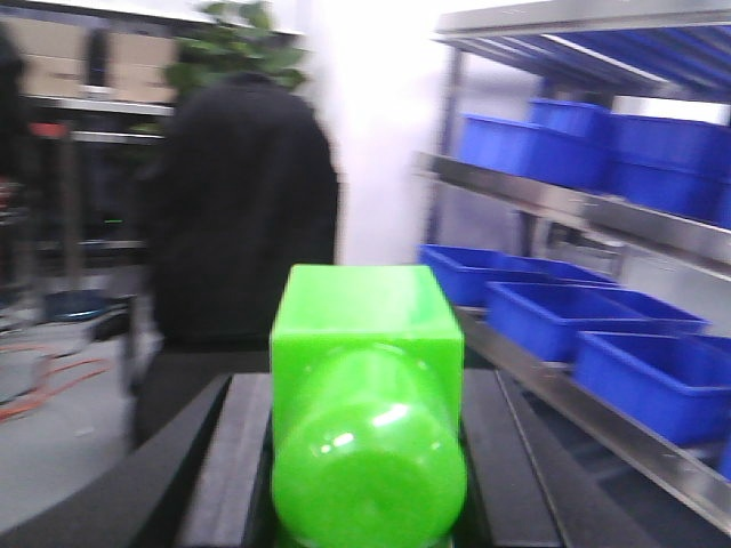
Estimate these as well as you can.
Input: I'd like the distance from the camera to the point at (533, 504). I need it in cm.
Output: ~7.3 centimeters
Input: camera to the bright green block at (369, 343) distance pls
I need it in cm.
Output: ~8.6 centimeters
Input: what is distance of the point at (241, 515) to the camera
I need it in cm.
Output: ~7.5 centimeters
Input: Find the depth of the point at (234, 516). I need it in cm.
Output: ~7.5 centimeters
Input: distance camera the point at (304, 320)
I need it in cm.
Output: ~9.1 centimeters
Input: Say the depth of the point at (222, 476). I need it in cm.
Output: ~8.2 centimeters
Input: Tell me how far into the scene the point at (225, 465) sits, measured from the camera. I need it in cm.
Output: ~8.4 centimeters
